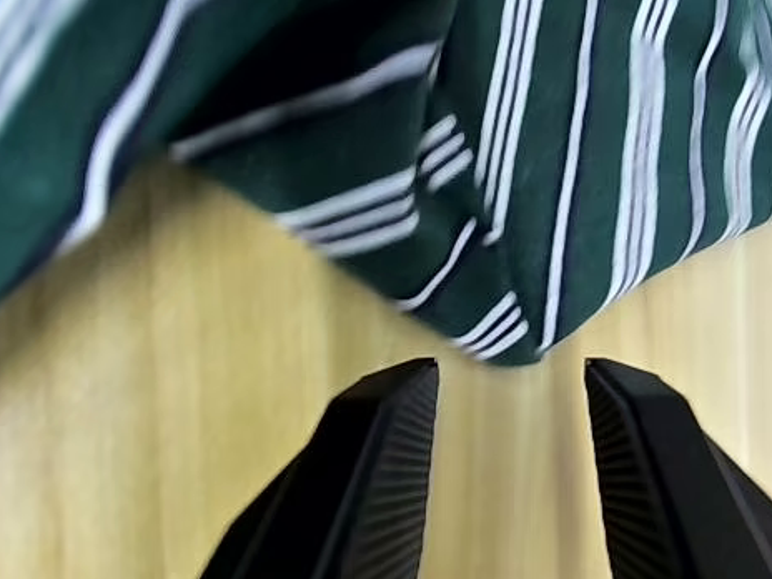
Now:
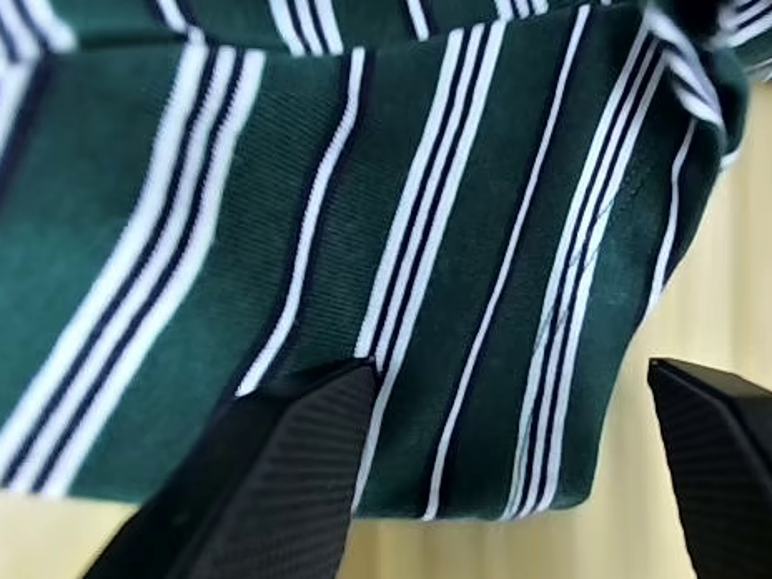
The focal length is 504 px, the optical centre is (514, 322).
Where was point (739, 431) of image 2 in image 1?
on the gripper
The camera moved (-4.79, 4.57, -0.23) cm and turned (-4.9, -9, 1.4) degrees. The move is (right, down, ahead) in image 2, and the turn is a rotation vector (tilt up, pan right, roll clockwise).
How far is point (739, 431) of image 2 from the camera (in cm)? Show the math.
Match in image 1: it moves with the camera, so can't triangulate
Estimated depth ≈ 6.7 cm
